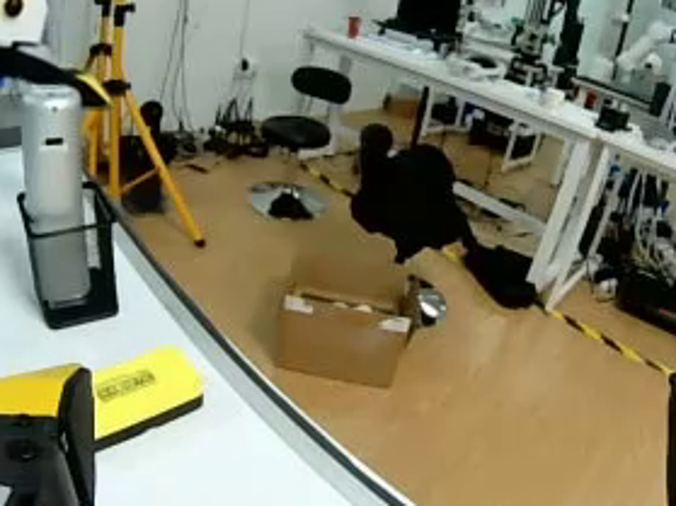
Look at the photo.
**Determine whether the eraser at x=146, y=386 is positioned at a distance of less than 2 feet from the camera.**
yes

**Determine whether the probe at x=47, y=148 is positioned at a distance of less than 2 feet from the camera.**
yes

**Determine whether the spot at pixel x=507, y=192 is positioned at a distance of less than 4 feet from the camera.**
no

